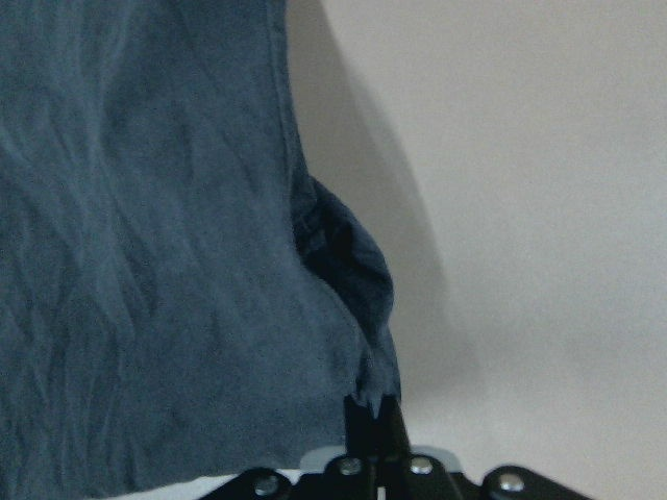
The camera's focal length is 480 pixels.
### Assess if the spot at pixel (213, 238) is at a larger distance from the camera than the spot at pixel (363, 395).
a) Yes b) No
a

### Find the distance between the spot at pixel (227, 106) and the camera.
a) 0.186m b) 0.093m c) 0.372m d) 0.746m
a

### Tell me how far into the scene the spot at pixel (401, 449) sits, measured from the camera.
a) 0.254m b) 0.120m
b

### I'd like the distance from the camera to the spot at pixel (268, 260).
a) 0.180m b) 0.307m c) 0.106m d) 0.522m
a

